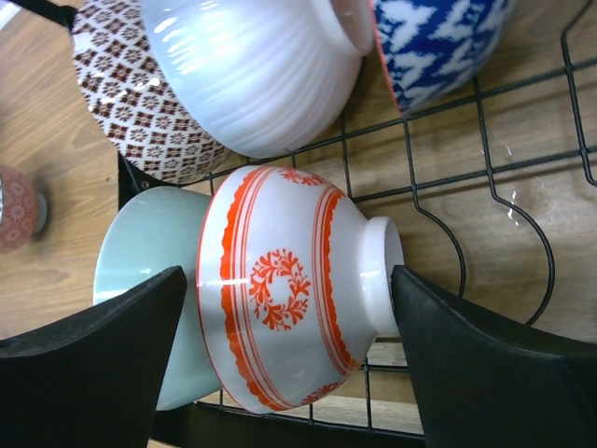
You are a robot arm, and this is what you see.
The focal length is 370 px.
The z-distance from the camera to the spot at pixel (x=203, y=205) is 18.3 centimeters.
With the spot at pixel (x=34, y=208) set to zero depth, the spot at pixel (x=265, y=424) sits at -20.2 centimeters.
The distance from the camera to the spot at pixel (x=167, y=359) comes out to 12.8 centimeters.
